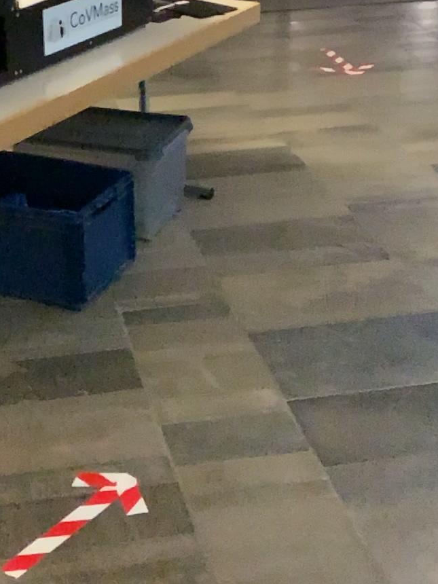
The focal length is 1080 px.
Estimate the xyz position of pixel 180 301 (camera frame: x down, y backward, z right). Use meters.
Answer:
(0.03, -3.31, -0.12)

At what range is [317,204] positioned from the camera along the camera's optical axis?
13.0 ft

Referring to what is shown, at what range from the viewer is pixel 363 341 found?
310 centimetres

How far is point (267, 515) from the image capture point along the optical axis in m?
2.44

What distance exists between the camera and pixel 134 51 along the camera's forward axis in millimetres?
3161

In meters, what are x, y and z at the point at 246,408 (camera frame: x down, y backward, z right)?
(0.29, -2.81, 0.07)

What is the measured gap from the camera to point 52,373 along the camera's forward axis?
2.94 m

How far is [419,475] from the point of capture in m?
2.57

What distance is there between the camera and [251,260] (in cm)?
355

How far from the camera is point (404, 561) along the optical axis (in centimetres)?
232

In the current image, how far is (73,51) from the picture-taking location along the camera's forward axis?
3072mm

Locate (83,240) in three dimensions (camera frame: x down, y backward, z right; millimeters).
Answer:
(-153, -3206, -404)

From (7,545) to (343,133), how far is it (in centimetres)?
278
